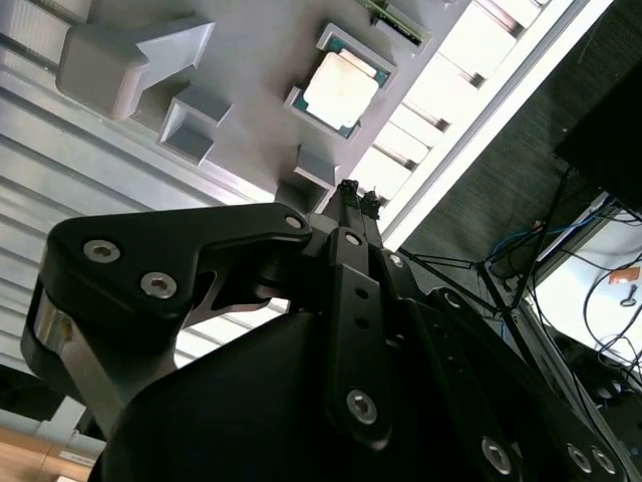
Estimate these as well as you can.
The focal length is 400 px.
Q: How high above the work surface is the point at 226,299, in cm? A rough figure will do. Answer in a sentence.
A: Relative to the work surface, the height of the point at 226,299 is 23 cm.
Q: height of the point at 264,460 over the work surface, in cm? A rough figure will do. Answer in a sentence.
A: The point at 264,460 is 28 cm above the work surface.
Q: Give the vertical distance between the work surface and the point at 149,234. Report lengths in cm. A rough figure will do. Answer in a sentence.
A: The point at 149,234 is 24 cm above the work surface.
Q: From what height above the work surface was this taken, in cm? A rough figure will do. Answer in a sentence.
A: The lens's height over the work surface is 31 cm.
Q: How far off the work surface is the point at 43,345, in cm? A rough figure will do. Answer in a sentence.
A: The point at 43,345 is 26 cm above the work surface.
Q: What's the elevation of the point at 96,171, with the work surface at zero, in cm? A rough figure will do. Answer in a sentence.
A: Relative to the work surface, the height of the point at 96,171 is 0 cm.
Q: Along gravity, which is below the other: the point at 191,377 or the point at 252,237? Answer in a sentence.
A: Of the point at 191,377 and the point at 252,237, the point at 252,237 is lower.
